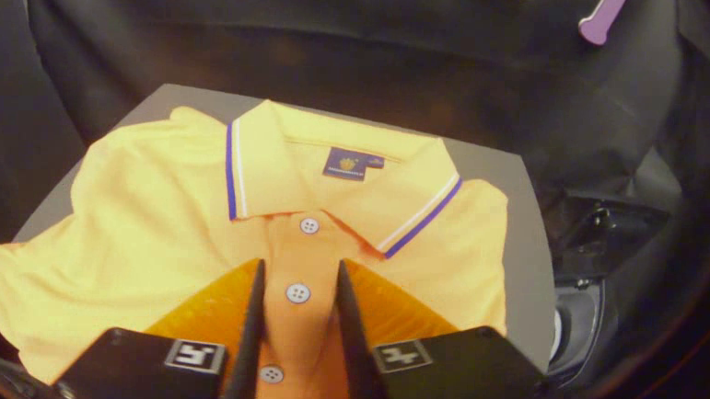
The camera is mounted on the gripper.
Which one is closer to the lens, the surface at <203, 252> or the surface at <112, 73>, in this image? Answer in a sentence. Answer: In this photo, of the surface at <203, 252> and the surface at <112, 73>, the one closer to the camera is the surface at <203, 252>.
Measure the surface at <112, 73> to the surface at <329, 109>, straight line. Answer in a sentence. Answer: The Euclidean distance from the surface at <112, 73> to the surface at <329, 109> measures 577 mm.
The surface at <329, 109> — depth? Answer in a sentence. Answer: The estimated depth of the surface at <329, 109> from the camera is 610 mm.
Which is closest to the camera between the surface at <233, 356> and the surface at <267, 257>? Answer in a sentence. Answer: Comparing the surface at <233, 356> and the surface at <267, 257>, the smaller distance from the camera belongs to the surface at <233, 356>.
